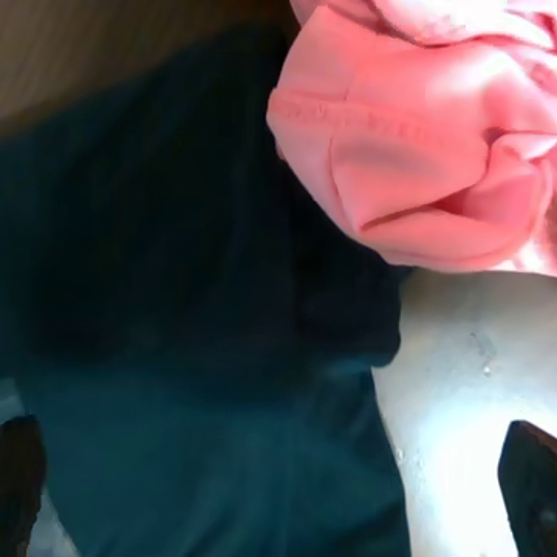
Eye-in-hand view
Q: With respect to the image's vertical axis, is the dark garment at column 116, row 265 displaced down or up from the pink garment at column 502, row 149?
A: down
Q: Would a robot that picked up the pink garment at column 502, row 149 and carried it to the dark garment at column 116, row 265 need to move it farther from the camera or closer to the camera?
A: farther
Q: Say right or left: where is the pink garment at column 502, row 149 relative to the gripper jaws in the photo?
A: right
